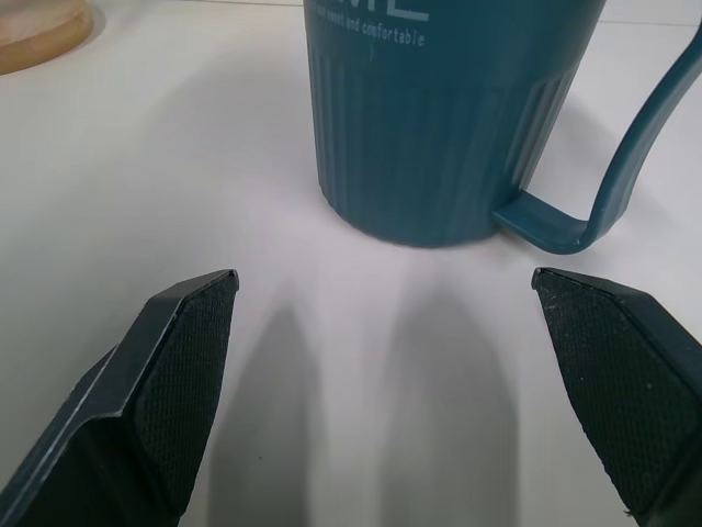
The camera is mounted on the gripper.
the handle located at (625, 165) z-depth: 10 cm
the spot at (452, 435) depth: 10 cm
estimated depth of the spot at (650, 432): 6 cm
3D dist the spot at (325, 26) to the handle located at (625, 165): 8 cm
